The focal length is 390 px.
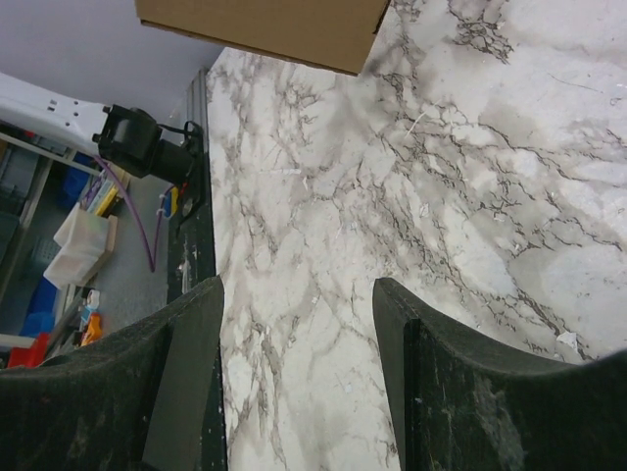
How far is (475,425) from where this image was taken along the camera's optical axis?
2.37 inches

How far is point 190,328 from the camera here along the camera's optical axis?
108 mm

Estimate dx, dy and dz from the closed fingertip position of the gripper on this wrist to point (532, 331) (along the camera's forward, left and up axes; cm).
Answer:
(5.5, -12.3, -3.2)

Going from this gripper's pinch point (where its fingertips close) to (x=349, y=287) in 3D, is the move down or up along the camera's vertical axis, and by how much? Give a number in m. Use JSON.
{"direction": "down", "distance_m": 0.022}

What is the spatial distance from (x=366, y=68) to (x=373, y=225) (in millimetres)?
175

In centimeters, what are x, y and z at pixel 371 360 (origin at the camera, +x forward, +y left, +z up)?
(27.4, -4.0, -8.8)

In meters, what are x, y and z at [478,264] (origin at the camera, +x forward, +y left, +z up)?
(0.238, -0.101, -0.017)

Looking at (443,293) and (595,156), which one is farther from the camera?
(443,293)

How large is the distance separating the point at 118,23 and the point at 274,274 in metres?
0.646

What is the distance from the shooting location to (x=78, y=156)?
2.552m

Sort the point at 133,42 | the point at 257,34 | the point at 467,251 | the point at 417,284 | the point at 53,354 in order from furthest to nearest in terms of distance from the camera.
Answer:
the point at 53,354 → the point at 133,42 → the point at 257,34 → the point at 417,284 → the point at 467,251

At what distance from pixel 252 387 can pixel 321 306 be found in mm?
112

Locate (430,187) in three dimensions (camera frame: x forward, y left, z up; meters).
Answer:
(0.283, -0.084, 0.036)

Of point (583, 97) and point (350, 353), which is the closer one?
point (583, 97)

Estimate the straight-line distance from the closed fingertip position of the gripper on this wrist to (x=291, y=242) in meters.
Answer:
0.242

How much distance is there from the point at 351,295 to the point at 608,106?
20.3 centimetres

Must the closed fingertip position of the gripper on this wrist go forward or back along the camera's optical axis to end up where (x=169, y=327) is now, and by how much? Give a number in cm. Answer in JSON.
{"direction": "back", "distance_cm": 5.5}

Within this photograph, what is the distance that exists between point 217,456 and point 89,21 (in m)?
0.777

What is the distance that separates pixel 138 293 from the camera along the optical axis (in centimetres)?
68.0

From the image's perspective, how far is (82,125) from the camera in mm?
536

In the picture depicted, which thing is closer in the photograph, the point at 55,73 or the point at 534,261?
the point at 534,261

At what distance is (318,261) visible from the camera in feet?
1.148

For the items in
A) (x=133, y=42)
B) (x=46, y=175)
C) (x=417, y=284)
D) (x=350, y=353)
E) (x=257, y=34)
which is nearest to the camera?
(x=417, y=284)

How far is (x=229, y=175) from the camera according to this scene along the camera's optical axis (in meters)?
0.551

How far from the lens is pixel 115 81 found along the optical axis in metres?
0.808

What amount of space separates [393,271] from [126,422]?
0.233m

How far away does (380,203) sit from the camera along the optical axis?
1.032 feet
